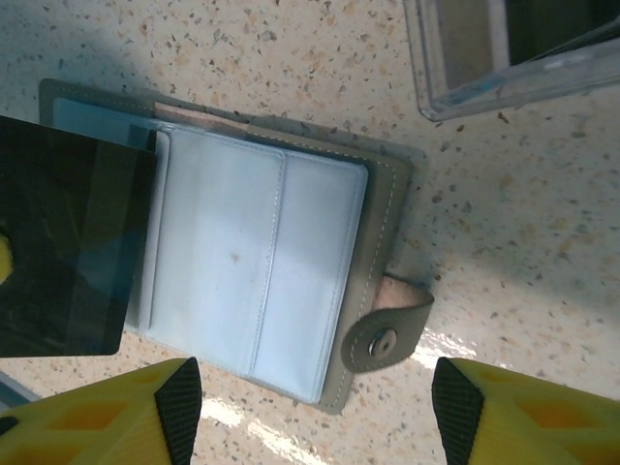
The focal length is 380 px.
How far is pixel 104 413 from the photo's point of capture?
7.0cm

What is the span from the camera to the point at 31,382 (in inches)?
8.75

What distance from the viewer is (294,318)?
0.464 feet

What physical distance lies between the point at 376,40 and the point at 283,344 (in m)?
0.11

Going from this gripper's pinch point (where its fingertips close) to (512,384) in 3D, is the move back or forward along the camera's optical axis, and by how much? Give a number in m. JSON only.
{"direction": "back", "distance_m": 0.019}

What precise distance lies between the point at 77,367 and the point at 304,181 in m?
0.17

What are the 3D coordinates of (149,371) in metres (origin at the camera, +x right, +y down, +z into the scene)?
(-0.035, 0.029, 0.081)

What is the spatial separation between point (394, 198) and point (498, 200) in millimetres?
32

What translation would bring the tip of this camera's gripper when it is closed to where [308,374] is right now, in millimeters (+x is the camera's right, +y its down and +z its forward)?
(-2, 18, 52)

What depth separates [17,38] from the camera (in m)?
0.17

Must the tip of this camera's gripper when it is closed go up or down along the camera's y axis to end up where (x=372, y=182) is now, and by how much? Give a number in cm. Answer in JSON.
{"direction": "up", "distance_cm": 5.2}

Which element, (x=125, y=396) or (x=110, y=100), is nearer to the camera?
(x=125, y=396)

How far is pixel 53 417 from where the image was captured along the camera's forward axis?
0.06 m

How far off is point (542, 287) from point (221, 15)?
144 millimetres

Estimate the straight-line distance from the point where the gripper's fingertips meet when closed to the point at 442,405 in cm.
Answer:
3.0

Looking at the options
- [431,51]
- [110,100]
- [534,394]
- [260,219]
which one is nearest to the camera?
[534,394]

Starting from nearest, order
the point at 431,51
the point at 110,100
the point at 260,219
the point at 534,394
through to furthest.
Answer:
the point at 534,394 → the point at 431,51 → the point at 260,219 → the point at 110,100

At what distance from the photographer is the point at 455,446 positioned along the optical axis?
3.18 inches

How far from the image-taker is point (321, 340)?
0.459 ft

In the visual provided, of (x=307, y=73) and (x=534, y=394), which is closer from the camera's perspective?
(x=534, y=394)

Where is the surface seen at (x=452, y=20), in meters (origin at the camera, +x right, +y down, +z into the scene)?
(0.042, -0.064, 0.112)

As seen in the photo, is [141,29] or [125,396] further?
[141,29]

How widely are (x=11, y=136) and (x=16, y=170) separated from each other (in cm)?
1.0

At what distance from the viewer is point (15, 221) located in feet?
0.41

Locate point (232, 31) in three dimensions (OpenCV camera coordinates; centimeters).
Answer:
(-2.8, -7.4, 13.5)

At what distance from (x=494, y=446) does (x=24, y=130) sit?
0.15 metres

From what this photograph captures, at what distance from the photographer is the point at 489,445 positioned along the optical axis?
0.07 m
